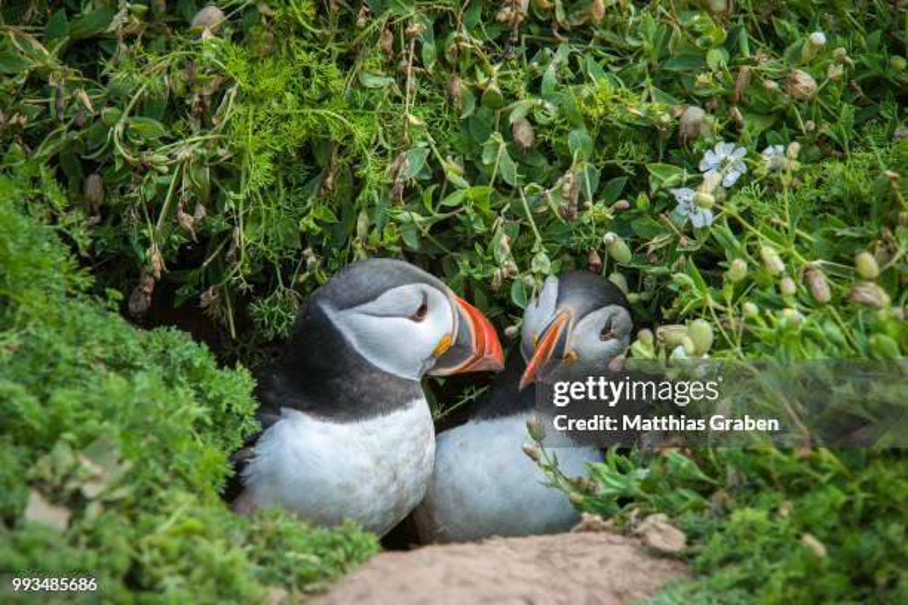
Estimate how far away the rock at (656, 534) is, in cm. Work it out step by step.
Opposite edges: (643, 518), (680, 553)
Real size: about 12.5 cm
Size in pixels = sqrt((680 - 643)^2 + (553 - 518)^2) = 51 px
Focal length: about 2450 px
Depth = focal length * real size / size in pixels = 2450 * 12.5 / 51 = 600.5 cm
